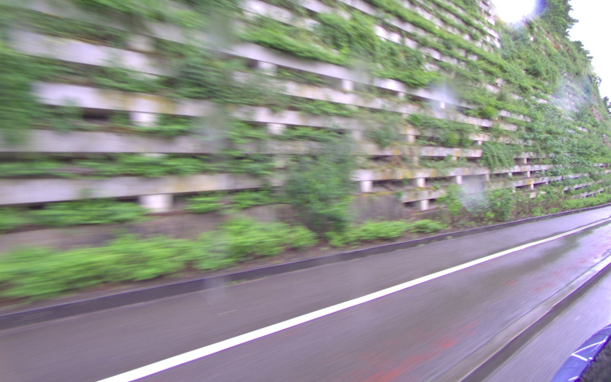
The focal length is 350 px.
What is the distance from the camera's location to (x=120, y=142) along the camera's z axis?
477 centimetres

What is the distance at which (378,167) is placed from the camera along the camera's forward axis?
8376 millimetres

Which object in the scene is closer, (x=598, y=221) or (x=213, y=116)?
(x=213, y=116)

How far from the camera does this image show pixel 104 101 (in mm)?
4751

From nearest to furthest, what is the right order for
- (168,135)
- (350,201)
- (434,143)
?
(168,135) < (350,201) < (434,143)

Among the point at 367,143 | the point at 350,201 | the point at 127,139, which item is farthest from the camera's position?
the point at 367,143

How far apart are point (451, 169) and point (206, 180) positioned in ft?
26.4

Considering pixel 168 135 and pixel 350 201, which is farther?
pixel 350 201

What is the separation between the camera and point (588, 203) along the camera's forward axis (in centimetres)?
1821

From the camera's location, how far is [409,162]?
31.7ft

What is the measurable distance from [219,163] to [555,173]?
18940 mm

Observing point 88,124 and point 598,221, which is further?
point 598,221

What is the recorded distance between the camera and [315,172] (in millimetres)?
6663

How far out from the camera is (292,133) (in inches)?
267

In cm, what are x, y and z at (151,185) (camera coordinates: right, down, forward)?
(-218, -8, 495)

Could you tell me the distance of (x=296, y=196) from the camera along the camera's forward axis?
653cm

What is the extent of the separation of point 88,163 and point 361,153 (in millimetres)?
5551

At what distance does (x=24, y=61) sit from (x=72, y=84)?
0.59 m

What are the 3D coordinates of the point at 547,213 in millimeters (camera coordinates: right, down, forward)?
(8756, 760, 12953)

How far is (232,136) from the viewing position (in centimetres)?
578

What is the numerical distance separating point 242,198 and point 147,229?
5.17 ft

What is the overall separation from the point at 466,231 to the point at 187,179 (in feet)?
21.4

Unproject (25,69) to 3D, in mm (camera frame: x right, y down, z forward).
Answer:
(-3377, -1414, 4160)
